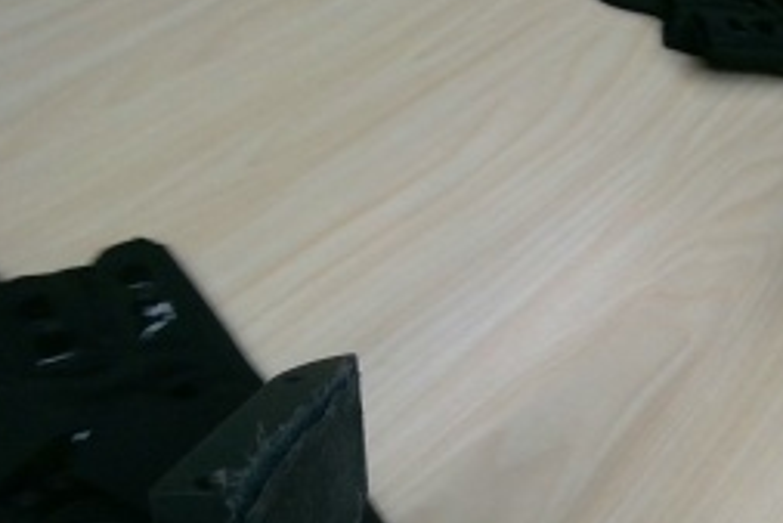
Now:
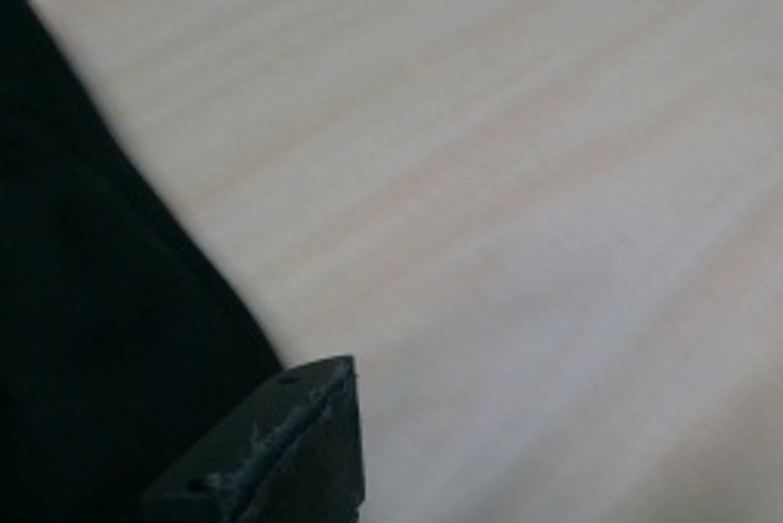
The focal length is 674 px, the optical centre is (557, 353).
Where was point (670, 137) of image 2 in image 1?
[603, 348]
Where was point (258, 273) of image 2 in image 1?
hidden
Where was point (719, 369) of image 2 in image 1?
[633, 509]
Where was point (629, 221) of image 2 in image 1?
[579, 410]
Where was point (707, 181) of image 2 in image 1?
[626, 381]
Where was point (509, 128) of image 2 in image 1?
[501, 341]
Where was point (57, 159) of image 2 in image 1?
[216, 377]
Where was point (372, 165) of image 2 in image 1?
[415, 369]
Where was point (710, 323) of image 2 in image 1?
[628, 479]
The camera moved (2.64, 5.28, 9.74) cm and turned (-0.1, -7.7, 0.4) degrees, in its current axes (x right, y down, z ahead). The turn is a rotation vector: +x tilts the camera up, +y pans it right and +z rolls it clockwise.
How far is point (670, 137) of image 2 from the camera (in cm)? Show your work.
Match in image 1: (603, 348)
Lens distortion: small
Without the rotation = (603, 348) rotated by (0.1, 7.7, -0.4) degrees = (695, 346)
Parallax in y = 346 - 137 = 209 px
Pixels from centre = 346 - 353 = -7 px
Depth = (focal length * move down - pixels from centre * move ahead) / parallax = (674 * 5.28 - (-7) * 9.74) / 209 = (3558.72 - (-68.18)) / 209 = 3626.9 / 209 = 17.4 cm
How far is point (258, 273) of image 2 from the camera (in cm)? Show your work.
Match in image 1: hidden, so can't triangulate
Depth by eye ≈ 15.2 cm
